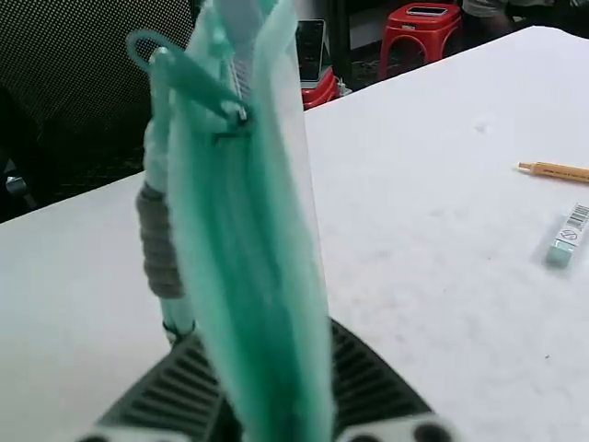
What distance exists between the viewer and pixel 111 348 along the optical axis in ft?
0.941

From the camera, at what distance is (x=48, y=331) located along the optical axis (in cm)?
31.2

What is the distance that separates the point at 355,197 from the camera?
1.215ft

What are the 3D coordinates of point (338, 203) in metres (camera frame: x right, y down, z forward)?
(0.040, -0.015, 0.368)

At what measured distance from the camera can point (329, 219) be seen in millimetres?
355

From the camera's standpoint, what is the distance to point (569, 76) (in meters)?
0.446

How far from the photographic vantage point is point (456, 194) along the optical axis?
34.9 centimetres

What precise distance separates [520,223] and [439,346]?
12.6 centimetres

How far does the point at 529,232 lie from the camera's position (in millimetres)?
306

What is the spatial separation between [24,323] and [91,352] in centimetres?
7.8

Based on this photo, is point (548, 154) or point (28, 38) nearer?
point (548, 154)

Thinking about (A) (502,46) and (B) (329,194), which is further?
(A) (502,46)

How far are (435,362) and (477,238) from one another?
0.355 ft

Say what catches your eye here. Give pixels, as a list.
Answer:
- teal pouch (249, 231)

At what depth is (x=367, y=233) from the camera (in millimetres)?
336

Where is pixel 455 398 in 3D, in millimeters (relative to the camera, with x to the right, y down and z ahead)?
(88, 97, 229)

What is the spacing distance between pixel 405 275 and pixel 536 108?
0.250 m

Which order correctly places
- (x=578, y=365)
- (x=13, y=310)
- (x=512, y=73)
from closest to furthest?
(x=578, y=365) < (x=13, y=310) < (x=512, y=73)
